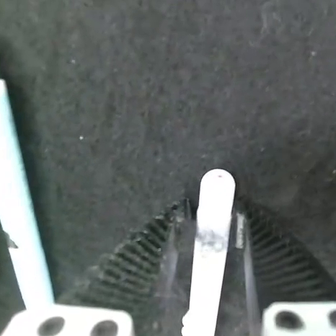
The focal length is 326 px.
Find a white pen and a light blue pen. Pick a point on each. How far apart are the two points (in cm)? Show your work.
White pen: at (212, 215), depth: about 11.6 cm
Light blue pen: at (9, 194), depth: about 11.6 cm
Gap in the image plane: about 7.2 cm
Depth gap = 11.6 - 11.6 = 0.0 cm
Straight-line distance = sqrt(gap in the image plane^2 + depth gap^2) = sqrt(7.2^2 + 0.0^2) = 7.2 cm
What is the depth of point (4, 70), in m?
0.100
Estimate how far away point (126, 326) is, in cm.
7.4
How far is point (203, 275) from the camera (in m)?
0.129
